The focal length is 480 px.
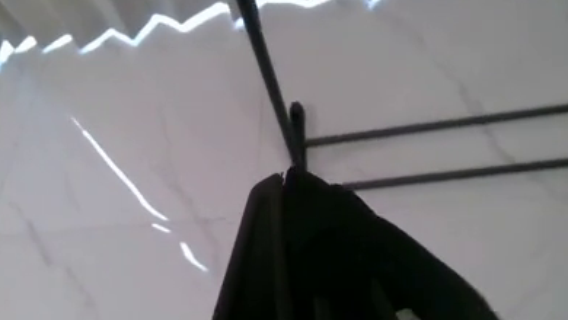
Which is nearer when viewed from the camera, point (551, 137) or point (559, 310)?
point (559, 310)

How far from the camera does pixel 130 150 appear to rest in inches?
52.23

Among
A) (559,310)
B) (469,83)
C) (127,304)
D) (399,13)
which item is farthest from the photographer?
(399,13)

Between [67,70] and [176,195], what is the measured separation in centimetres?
69.0

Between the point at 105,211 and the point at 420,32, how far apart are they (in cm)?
98.4

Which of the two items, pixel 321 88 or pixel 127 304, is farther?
pixel 321 88

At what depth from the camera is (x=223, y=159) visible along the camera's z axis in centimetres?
125.2

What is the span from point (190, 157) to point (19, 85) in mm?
750

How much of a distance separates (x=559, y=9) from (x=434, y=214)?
2.243 ft

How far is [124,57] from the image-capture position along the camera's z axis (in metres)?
1.548

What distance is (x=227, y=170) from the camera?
1230 mm

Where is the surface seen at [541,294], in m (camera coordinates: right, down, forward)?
(0.497, 0.263, 0.937)

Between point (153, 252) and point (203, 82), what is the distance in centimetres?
54.8

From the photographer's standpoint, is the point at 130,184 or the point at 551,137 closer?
the point at 551,137

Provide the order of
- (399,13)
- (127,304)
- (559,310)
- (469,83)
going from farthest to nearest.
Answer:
(399,13)
(469,83)
(127,304)
(559,310)

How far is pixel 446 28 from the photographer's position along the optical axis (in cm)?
135.8

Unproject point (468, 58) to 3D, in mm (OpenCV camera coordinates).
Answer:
(472, -257, 1290)

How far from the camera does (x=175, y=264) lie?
1.101 meters

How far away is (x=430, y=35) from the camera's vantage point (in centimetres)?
135.6

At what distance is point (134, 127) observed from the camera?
1.373 metres

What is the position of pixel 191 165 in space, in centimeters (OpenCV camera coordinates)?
(-24.8, 1.5, 125.9)

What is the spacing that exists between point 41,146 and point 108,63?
35.0cm

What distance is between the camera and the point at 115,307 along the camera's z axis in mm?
1055
